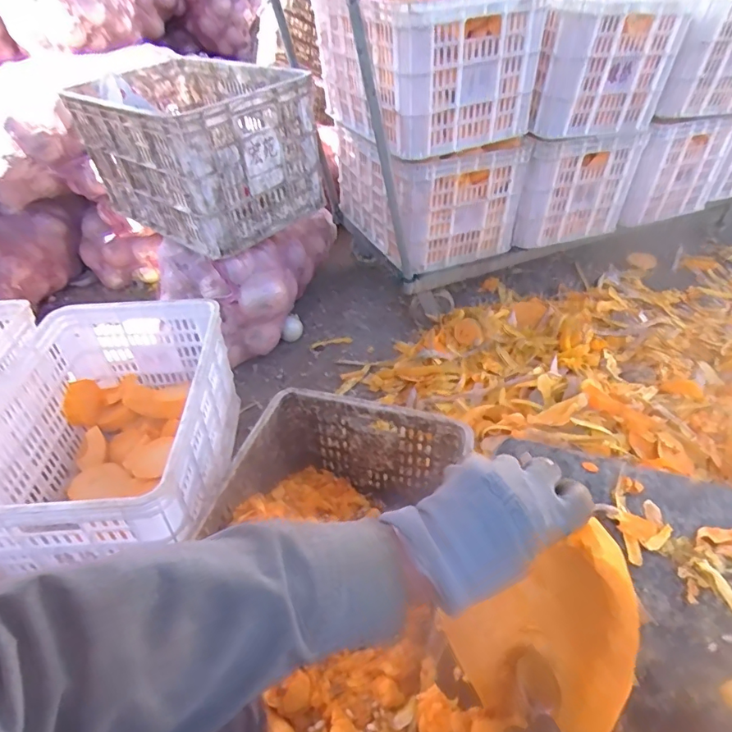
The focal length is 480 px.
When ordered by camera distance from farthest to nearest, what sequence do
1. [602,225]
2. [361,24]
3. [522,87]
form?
[602,225] → [522,87] → [361,24]

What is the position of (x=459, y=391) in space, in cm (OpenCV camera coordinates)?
(22.1, 6.1, 115.0)

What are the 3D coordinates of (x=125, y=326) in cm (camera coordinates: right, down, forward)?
(-53.0, -8.8, 106.4)

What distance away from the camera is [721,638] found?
1.625 ft

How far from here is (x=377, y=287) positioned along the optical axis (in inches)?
59.26

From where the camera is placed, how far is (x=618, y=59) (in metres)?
1.057

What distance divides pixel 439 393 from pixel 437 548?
0.843 meters

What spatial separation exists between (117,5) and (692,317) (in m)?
1.832

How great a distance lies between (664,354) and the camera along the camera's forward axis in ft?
4.047

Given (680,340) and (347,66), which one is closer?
(347,66)

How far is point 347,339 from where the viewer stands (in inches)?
54.25

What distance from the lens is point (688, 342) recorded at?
128.2cm

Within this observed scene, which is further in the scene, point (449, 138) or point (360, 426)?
point (449, 138)

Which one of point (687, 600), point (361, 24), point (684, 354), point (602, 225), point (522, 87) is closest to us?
point (687, 600)

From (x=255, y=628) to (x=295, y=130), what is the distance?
1.029 metres

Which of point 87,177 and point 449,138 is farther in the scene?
point 87,177

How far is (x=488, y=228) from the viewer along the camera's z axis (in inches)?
49.17

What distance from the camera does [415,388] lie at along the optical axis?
1.203 meters

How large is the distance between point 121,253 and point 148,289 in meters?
0.154

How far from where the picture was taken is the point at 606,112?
1142 mm

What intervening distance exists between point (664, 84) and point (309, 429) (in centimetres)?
115.5

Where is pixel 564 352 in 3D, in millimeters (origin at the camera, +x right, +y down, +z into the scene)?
(493, -34, 1204)

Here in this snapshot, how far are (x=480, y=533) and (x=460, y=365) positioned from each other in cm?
93.0
